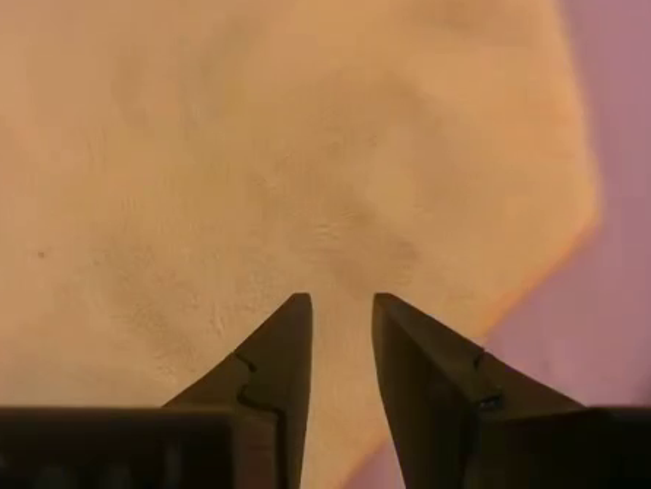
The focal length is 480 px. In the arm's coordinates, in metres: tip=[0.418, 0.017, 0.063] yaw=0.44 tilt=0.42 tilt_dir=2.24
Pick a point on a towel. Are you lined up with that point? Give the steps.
Towel: pixel (205, 139)
Spot straight below the gripper: (342, 288)
Error right in the image ~ -0.054 m
Error up in the image ~ 0.057 m
Image right, in the arm's axes = (cos(yaw), sin(yaw)) = (cos(0.44), sin(0.44)) = (0.905, 0.426)
Image up, in the arm's axes = (-sin(yaw), cos(yaw)) = (-0.426, 0.905)
Move = error right * image right + error up * image up = -0.054 * (0.905, 0.426) + 0.057 * (-0.426, 0.905) = (-0.073, 0.029) m
New position = tip + move = (0.418, 0.017) + (-0.073, 0.029) = (0.345, 0.046) m
Distance to move = sqrt((-0.073)**2 + 0.029**2) = 0.079 m
Lined up (within 0.02 m)? 0.079 >= 0.02, so no
